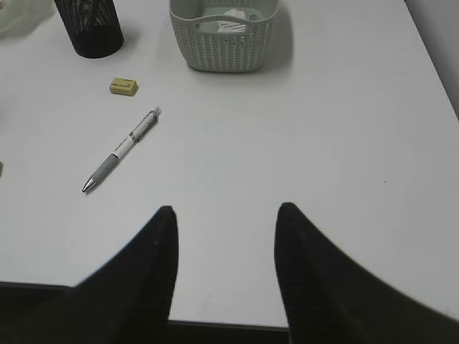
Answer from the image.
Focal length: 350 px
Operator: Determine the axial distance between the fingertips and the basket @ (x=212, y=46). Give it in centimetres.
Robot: 39.7
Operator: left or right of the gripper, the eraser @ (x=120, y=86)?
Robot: left
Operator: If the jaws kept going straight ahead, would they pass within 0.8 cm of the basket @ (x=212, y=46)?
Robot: nope
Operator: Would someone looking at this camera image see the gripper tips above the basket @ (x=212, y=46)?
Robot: nope
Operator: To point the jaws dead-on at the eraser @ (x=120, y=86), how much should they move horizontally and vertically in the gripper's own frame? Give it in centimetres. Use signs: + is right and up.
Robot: -14.2, -3.8
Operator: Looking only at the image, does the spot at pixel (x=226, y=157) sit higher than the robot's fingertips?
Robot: yep
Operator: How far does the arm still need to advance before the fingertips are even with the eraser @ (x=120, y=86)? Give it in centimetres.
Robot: 39.2
